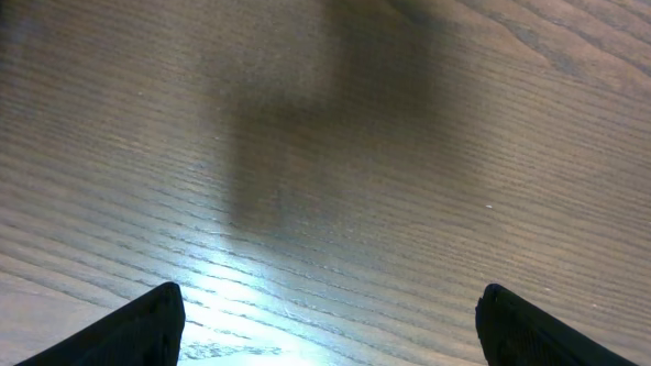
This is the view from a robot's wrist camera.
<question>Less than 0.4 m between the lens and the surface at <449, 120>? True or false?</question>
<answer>True</answer>
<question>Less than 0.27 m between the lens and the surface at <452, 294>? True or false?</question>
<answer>True</answer>
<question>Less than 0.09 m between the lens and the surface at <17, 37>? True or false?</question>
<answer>False</answer>
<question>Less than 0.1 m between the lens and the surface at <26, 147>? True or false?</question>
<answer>False</answer>
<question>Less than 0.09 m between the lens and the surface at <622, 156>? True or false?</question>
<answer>False</answer>
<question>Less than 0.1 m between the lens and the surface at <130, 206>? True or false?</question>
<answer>False</answer>
